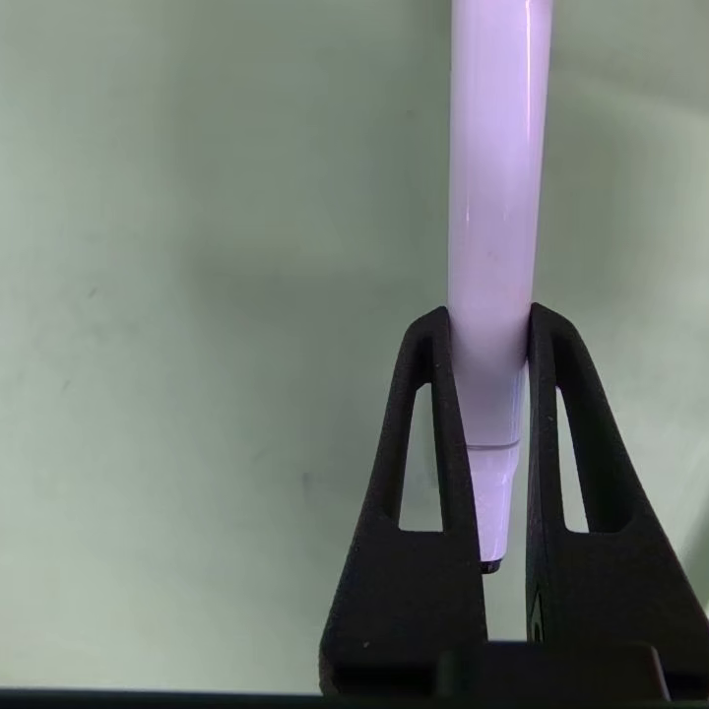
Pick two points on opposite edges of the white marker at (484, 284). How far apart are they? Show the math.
Actual span ~ 1.8 cm
Edge pixels: (448, 284), (532, 285)
Span in pixels = sqrt((532 - 448)**2 + (285 - 284)**2) = 84 px
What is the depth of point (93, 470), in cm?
16.9
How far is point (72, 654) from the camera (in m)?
0.19
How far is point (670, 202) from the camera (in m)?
0.14
